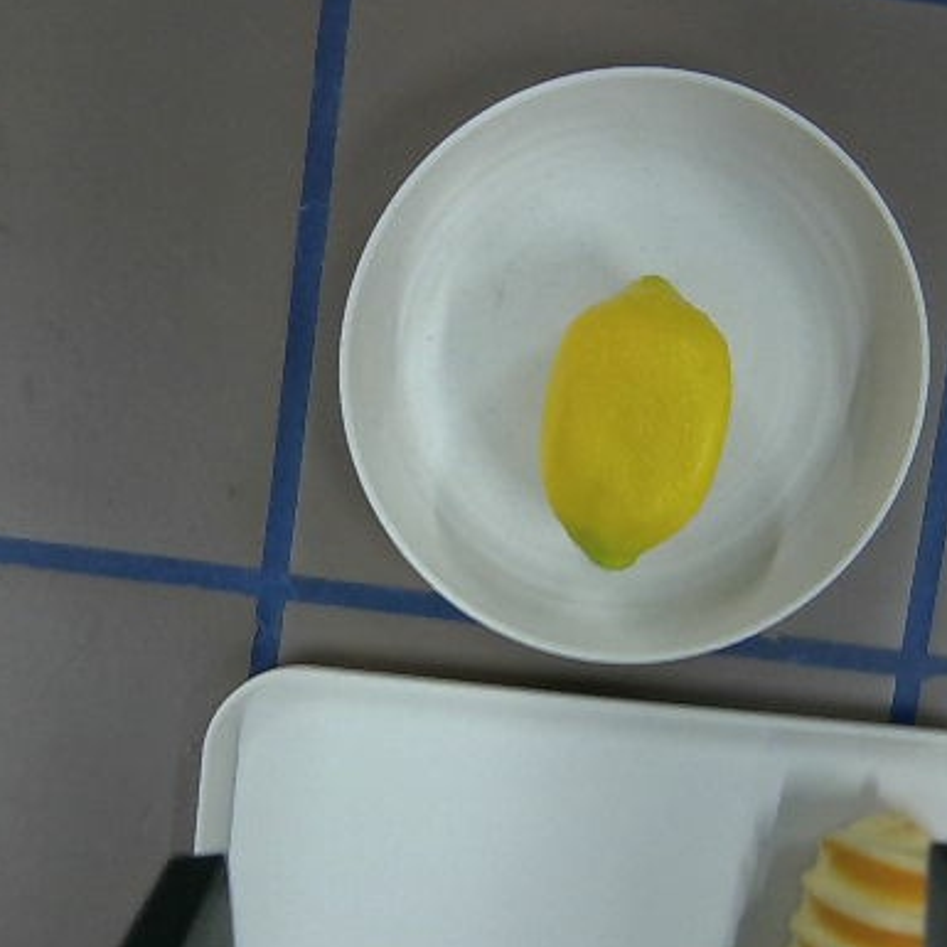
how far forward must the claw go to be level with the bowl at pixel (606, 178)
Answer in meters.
The bowl at pixel (606, 178) is 0.250 meters ahead.

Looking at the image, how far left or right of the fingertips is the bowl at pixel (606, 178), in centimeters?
It comes to 2.7 centimeters right.

